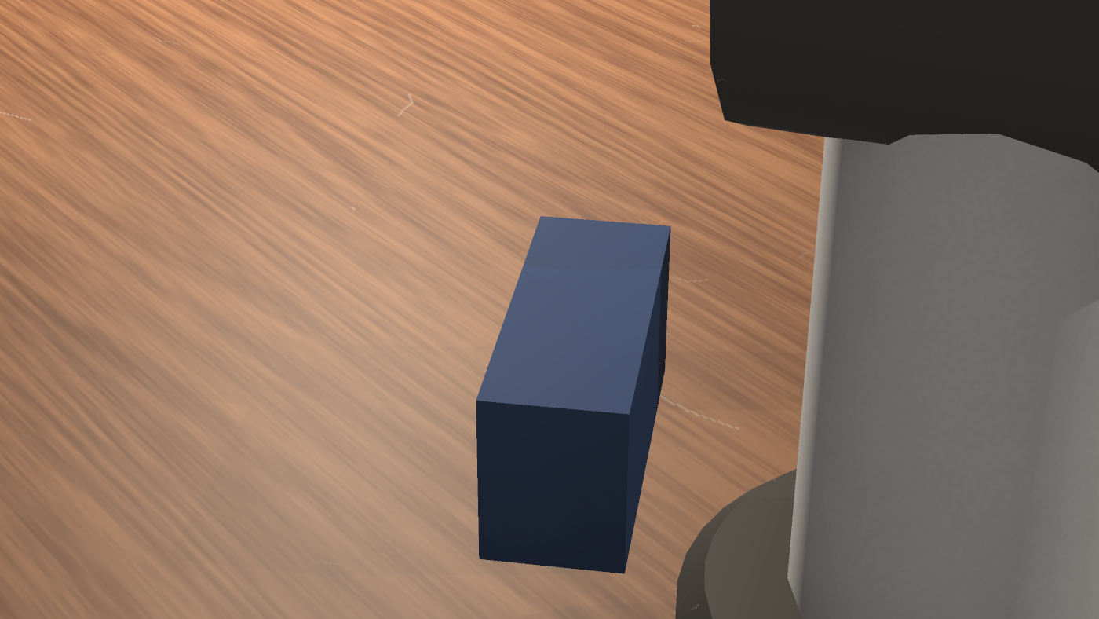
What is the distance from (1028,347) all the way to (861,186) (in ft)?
0.093

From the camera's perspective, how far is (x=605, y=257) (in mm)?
367

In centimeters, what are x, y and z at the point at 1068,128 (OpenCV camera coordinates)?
(5.8, -2.0, 21.1)

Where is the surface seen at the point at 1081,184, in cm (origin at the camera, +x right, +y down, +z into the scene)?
(6.2, -1.4, 21.9)

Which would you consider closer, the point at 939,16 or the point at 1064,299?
the point at 939,16

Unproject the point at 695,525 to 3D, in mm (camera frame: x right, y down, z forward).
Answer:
(27, 40, 350)

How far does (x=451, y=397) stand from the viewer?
387 mm

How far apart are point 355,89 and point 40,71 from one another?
0.090m

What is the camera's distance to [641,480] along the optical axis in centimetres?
35.8

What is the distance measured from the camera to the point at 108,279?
42.9 cm

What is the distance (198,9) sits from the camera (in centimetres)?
57.1

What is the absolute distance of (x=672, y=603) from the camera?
33.0cm

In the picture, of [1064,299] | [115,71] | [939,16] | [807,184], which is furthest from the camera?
[115,71]

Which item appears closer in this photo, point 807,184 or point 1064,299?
point 1064,299

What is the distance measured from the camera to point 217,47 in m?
0.545

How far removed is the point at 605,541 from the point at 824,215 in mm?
106

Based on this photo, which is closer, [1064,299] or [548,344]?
[1064,299]

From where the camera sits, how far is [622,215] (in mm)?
456

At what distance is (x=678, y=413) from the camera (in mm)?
382

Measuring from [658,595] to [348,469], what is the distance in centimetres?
6.9

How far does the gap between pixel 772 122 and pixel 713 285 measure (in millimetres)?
198

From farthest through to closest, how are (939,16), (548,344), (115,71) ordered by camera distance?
(115,71), (548,344), (939,16)
